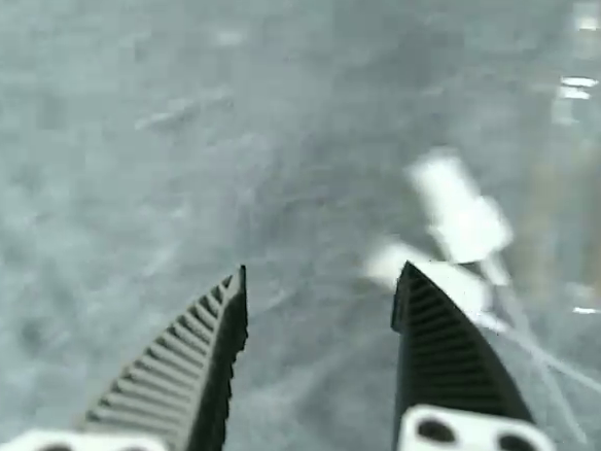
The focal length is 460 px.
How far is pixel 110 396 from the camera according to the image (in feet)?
0.28

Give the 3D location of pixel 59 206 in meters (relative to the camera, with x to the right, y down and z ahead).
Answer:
(-0.080, -0.006, 0.154)

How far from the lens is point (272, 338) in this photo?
0.16 metres

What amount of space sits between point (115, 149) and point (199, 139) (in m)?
0.03

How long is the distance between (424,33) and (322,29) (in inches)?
1.41

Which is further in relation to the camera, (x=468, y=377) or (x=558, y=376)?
(x=558, y=376)

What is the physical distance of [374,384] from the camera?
0.547 feet

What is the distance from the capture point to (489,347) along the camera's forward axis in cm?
9.8

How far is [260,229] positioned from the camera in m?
0.16

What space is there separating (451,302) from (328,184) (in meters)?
0.06

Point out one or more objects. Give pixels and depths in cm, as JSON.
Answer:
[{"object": "spray tops", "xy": [454, 230], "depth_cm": 16.5}]

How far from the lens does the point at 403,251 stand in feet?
0.54

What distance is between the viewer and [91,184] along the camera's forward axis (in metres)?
0.15

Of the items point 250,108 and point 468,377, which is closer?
point 468,377

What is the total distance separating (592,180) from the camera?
17.2 centimetres

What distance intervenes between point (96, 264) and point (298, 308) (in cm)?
7.0

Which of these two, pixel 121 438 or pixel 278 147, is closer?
pixel 121 438

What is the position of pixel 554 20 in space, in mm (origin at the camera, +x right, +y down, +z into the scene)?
(91, -74, 169)
